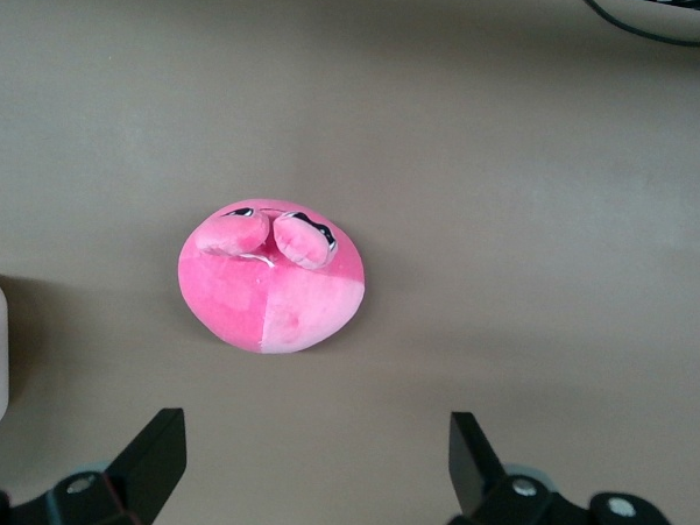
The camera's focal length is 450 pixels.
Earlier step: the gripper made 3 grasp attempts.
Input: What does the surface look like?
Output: It is a plain, smooth greyish-beige surface.
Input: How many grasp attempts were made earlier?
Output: The gripper made 3 grasp attempts.
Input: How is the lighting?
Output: The lighting is soft and somewhat dim, with faint shadows on the surface.
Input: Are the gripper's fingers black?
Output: Yes, they are black.
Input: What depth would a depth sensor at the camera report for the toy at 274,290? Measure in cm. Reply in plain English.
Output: Relative to the camera, the toy at 274,290 sits at a depth of 39.8 centimeters.
